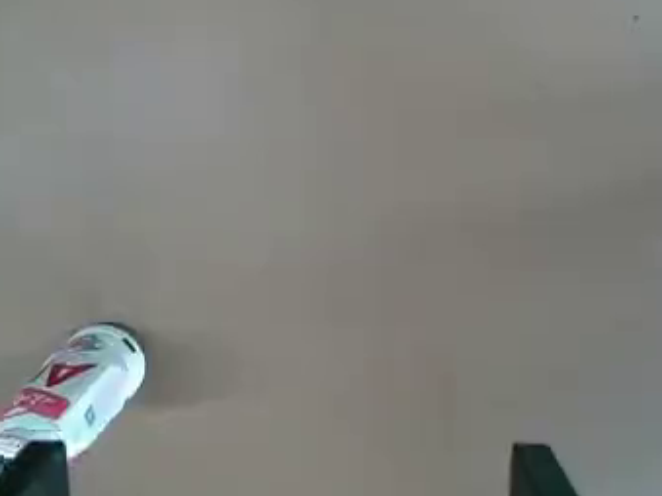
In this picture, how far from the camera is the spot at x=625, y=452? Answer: ~63.4 cm.
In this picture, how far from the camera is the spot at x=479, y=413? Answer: ~63.1 cm.
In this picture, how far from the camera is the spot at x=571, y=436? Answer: ~63.3 cm.
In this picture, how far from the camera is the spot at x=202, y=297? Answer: ~61.7 cm.
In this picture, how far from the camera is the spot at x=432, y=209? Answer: ~59.7 cm.
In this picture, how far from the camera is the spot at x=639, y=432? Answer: ~63.0 cm.
